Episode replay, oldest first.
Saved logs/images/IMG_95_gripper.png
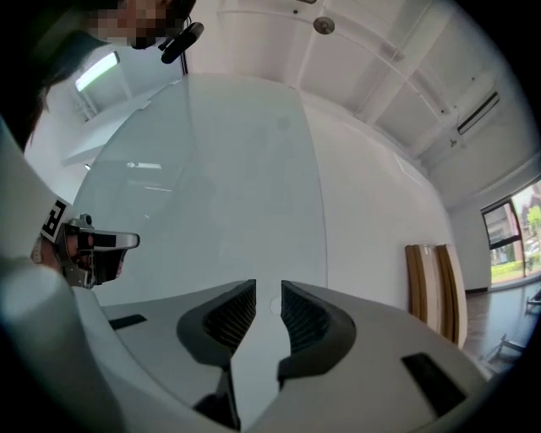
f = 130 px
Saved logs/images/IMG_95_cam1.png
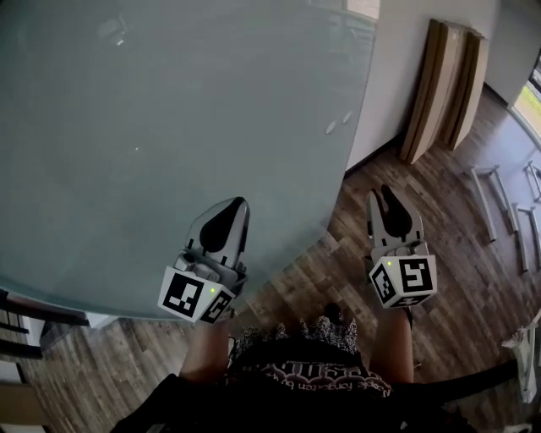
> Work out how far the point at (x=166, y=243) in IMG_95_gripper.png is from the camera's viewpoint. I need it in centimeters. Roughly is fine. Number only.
26
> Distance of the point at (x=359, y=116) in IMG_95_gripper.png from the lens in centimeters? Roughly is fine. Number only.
160
